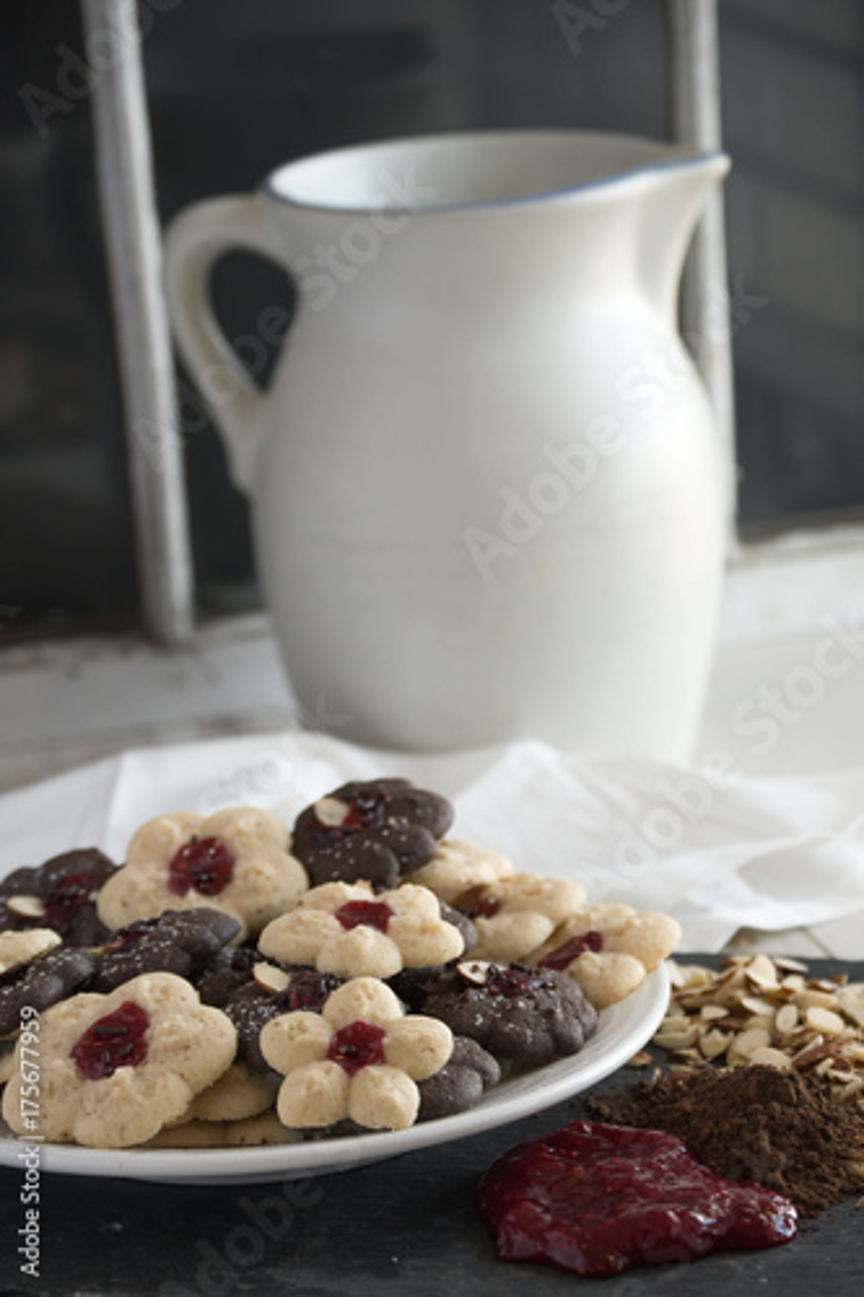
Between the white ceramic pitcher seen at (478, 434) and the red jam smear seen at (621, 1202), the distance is 35 cm.
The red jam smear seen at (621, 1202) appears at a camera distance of 67 cm.
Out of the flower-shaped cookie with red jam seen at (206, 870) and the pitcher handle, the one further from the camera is the pitcher handle.
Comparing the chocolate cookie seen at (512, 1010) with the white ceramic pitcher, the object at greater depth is the white ceramic pitcher.
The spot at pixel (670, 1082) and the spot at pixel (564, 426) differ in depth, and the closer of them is the spot at pixel (670, 1082).
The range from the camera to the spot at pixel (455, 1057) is 69 cm.
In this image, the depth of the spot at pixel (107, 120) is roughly 109 cm.
